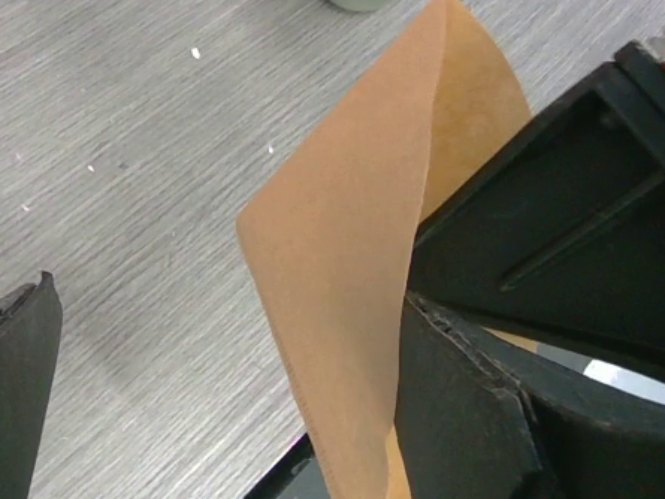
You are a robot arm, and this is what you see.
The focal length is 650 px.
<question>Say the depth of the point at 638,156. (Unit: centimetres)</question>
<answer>Seen from the camera, the point at 638,156 lies at a depth of 13.7 centimetres.</answer>
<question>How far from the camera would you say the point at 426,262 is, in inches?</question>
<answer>In camera coordinates, the point at 426,262 has a depth of 6.7 inches.</answer>
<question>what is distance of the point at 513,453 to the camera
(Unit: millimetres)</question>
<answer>Along the camera's viewing axis, the point at 513,453 is 87 millimetres out.</answer>
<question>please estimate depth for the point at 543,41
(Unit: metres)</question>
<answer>The point at 543,41 has a depth from the camera of 0.457 metres.</answer>
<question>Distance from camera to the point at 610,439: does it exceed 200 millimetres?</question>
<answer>No.</answer>
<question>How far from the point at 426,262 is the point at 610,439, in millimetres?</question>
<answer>Measured point to point, the point at 610,439 and the point at 426,262 are 104 millimetres apart.</answer>
